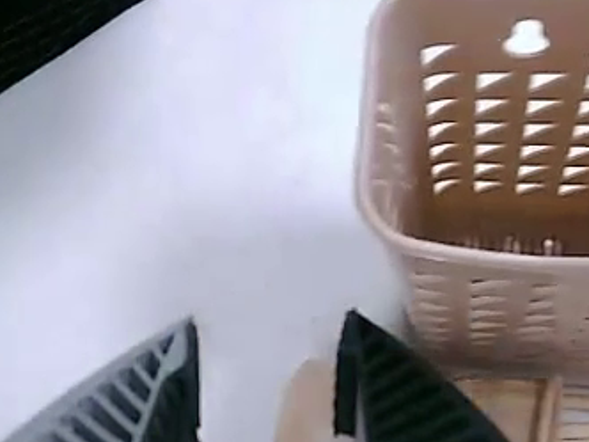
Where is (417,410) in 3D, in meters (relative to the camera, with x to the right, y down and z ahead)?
(0.017, 0.026, 0.114)

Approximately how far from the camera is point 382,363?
12.7 cm

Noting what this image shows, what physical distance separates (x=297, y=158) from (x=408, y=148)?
0.093m

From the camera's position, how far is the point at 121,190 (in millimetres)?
353

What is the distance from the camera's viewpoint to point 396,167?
24.5cm

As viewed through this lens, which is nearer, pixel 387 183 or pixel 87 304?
pixel 387 183

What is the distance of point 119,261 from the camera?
1.131ft

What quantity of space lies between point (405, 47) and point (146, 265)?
0.547 ft

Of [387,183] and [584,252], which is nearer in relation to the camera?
[387,183]

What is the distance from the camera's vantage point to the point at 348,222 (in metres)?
0.337

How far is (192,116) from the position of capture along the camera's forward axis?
1.176ft

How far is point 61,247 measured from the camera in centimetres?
35.0

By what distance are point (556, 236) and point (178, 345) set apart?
23.2 cm

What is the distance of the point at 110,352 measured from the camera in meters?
0.335

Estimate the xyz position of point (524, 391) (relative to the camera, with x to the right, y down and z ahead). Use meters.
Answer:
(0.084, 0.062, 0.309)

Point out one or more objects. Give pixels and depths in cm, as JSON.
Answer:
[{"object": "loose cup", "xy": [298, 439], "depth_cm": 31.5}, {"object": "basket", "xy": [511, 292], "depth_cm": 20.9}]

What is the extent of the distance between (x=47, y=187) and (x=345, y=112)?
5.45 inches

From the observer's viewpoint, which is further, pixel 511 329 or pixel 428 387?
pixel 511 329
